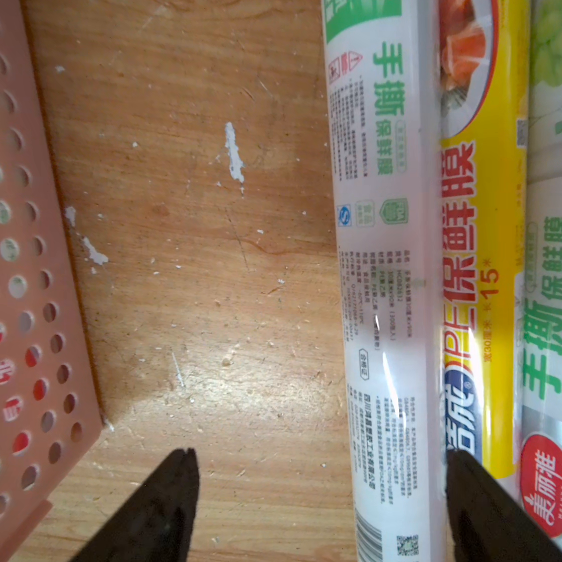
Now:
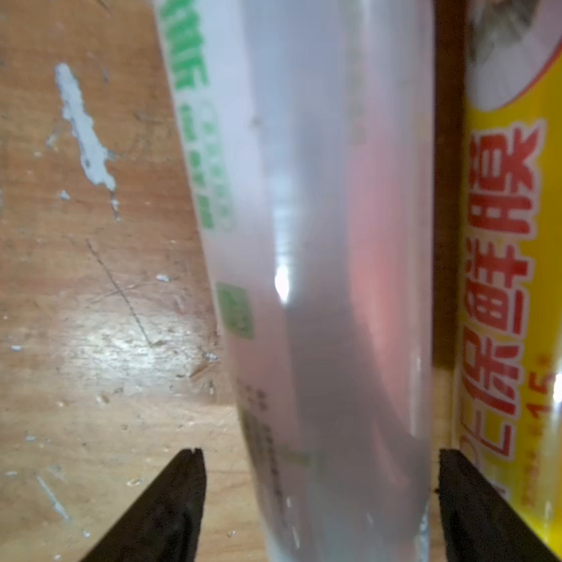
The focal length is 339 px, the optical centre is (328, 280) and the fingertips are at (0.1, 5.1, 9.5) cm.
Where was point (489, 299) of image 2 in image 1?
[456, 234]
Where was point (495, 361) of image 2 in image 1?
[462, 270]
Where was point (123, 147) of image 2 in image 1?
[250, 161]
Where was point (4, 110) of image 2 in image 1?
[199, 142]
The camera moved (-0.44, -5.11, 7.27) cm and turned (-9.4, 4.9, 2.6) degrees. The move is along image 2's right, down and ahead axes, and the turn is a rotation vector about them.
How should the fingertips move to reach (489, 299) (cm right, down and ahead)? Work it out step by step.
Match in image 1: (456, 234)
Lens distortion: small
With the camera's turn undone = (456, 234) rotated by (9.4, -4.9, -2.6) degrees = (424, 172)
Parallax in y = 172 - 299 = -127 px
Pixels from centre = 172 - 280 = -108 px
Depth = (focal length × move down - pixels from centre × move ahead) / parallax = (339 × (-5.11) - (-108) × 7.27) / (-127) = (-1732.29 - (-785.16)) / (-127) = -947.13 / (-127) = 7.5 cm
Right of the camera = (x - centre x) × depth / focal length = (489 - 328) × 7.5 / 339 = 3.6 cm
Down from the camera = (y - centre y) × depth / focal length = (299 - 280) × 7.5 / 339 = 0.4 cm
From the fingertips = (right, down, depth) - fingertips = (3.6, 0.4, 7.5) - (0.1, 5.1, 9.5) = (3.5, -4.7, -2.0) cm
Between the fingers? no
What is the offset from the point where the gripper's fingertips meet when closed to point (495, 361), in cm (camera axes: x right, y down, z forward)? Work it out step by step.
Match in image 1: (462, 270)
Lens distortion: small
With the camera's turn undone = (462, 270) rotated by (9.4, -4.9, -2.6) degrees = (430, 209)
Parallax in y = 209 - 361 = -152 px
Pixels from centre = 209 - 280 = -71 px
Depth = (focal length × move down - pixels from centre × move ahead) / parallax = (339 × (-5.11) - (-71) × 7.27) / (-152) = (-1732.29 - (-516.17)) / (-152) = -1216.12 / (-152) = 8.0 cm
Right of the camera = (x - centre x) × depth / focal length = (495 - 328) × 8.0 / 339 = 3.9 cm
Down from the camera = (y - centre y) × depth / focal length = (361 - 280) × 8.0 / 339 = 1.9 cm
From the fingertips = (right, down, depth) - fingertips = (3.9, 1.9, 8.0) - (0.1, 5.1, 9.5) = (3.8, -3.2, -1.5) cm
Between the fingers? no
